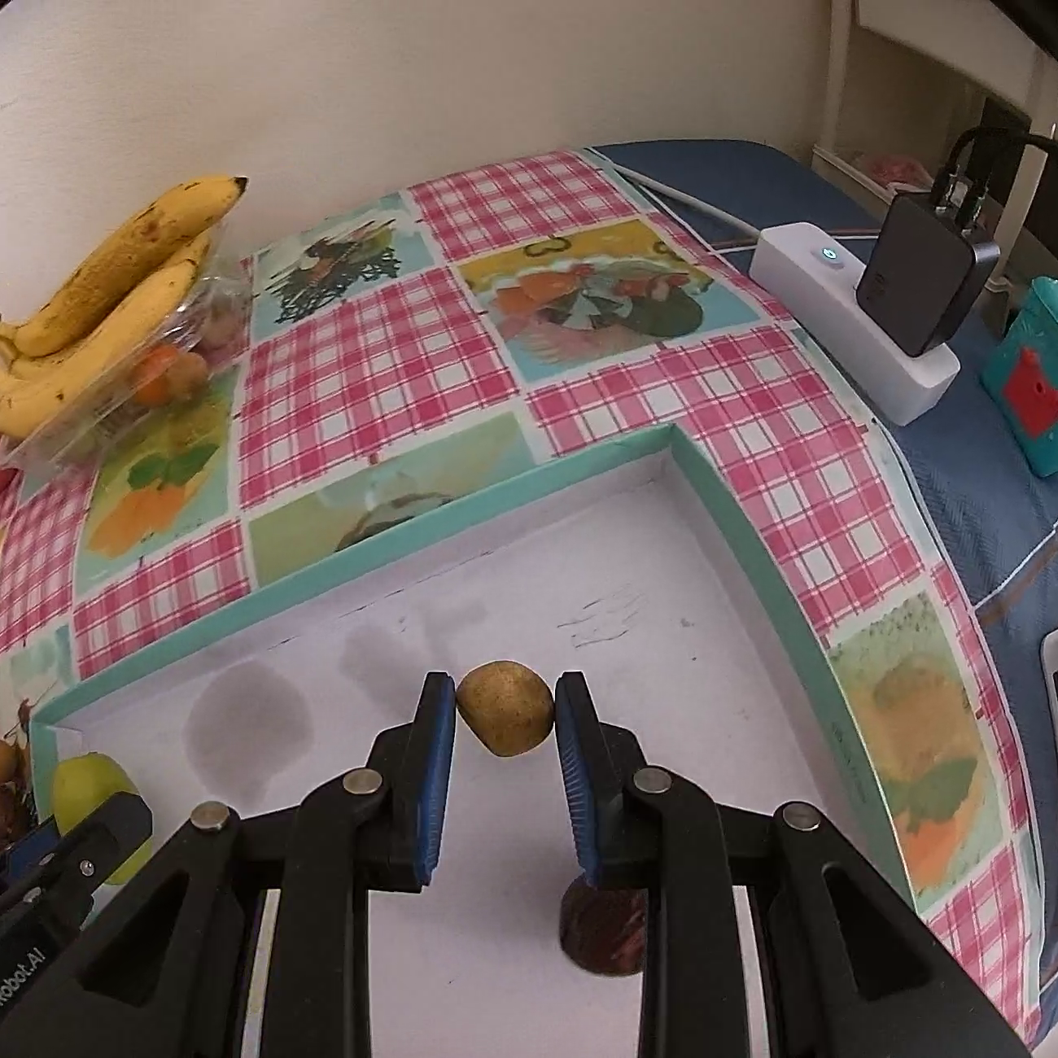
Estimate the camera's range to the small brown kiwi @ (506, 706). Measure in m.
0.118 m
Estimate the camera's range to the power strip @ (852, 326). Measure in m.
0.163 m
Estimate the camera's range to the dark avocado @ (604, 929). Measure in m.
0.094 m
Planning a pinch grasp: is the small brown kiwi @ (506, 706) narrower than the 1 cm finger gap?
no
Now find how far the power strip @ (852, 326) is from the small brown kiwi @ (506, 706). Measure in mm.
213 mm
